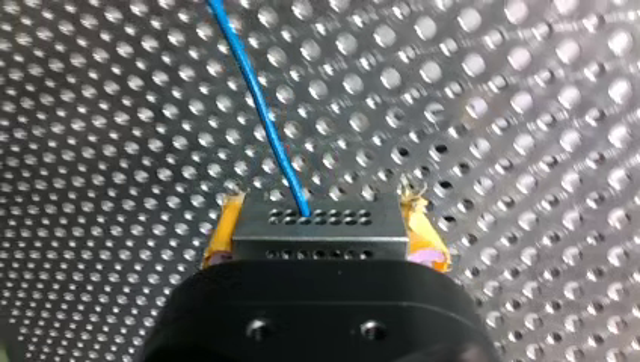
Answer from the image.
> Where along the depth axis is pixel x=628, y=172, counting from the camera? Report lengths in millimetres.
211 millimetres.
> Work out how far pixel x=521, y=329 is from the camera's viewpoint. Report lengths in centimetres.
25.8 centimetres.
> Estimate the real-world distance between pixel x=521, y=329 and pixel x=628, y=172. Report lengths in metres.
0.104 metres.
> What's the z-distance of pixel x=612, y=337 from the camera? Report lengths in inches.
9.5 inches.
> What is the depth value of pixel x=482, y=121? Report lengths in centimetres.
22.5 centimetres.
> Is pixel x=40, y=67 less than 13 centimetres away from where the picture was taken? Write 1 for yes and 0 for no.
0
